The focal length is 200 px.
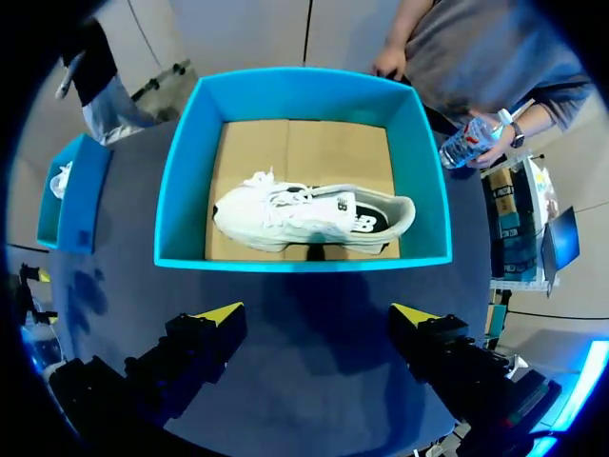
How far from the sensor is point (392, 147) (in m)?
0.365

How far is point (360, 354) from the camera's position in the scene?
0.325 meters

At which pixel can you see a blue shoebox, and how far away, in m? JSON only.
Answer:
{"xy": [304, 266], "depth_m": 0.198}

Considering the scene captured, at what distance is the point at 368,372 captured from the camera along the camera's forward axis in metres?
0.321

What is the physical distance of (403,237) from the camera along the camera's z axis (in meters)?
0.343

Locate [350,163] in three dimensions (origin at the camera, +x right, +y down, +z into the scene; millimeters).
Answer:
(63, -136, 365)

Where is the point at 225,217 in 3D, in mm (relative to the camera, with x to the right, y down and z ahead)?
(-133, -24, 264)

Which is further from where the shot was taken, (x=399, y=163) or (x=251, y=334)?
(x=399, y=163)

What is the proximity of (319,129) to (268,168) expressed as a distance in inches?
5.25

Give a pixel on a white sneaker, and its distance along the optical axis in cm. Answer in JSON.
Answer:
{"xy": [304, 217], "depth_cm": 24.2}

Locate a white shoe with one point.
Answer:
(60, 180)

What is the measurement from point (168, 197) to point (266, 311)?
23.8cm

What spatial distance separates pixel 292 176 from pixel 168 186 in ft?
0.700

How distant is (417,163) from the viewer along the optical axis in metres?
0.285

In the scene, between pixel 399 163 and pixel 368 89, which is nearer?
pixel 368 89

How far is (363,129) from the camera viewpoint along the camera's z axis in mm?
379

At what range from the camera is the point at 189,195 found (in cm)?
25.6

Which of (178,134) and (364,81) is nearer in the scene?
(178,134)

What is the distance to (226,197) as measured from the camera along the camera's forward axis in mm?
271

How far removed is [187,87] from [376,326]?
2.179m
